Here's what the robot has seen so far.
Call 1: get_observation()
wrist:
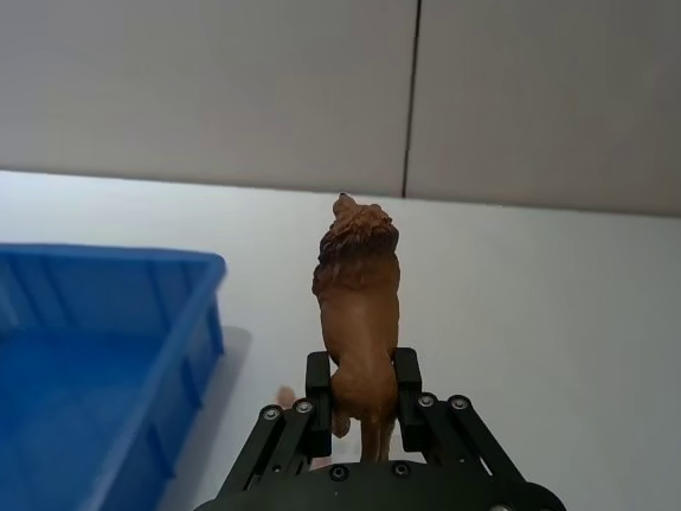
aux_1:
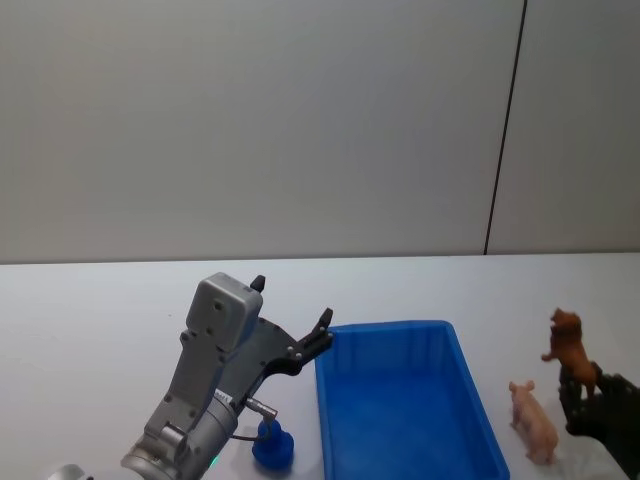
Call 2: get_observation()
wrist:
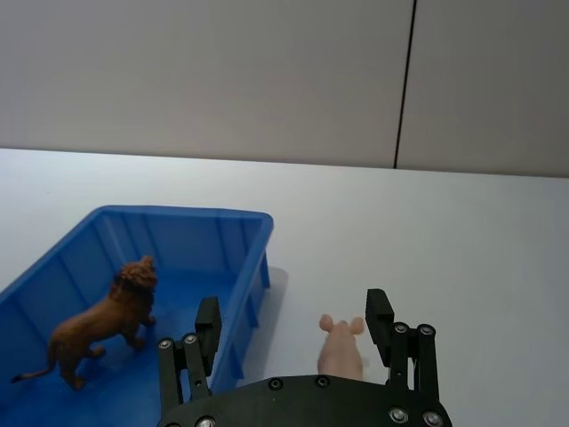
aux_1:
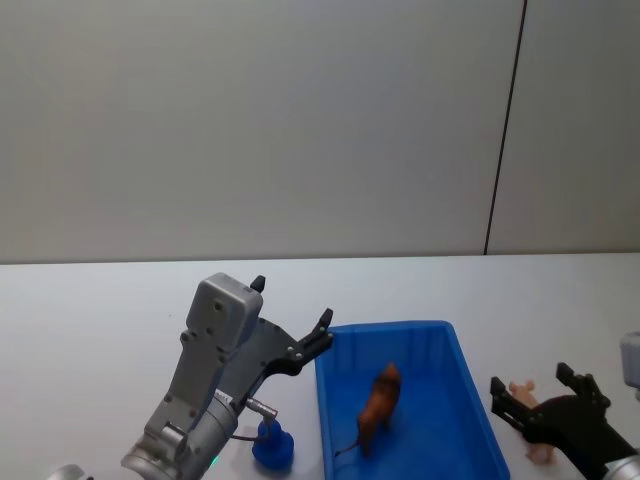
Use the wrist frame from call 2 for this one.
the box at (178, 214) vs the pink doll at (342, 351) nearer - the pink doll
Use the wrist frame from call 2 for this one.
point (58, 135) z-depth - 63.7 centimetres
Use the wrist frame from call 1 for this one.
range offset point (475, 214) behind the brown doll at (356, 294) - 33.7 centimetres
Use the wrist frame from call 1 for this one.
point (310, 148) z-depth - 52.7 centimetres
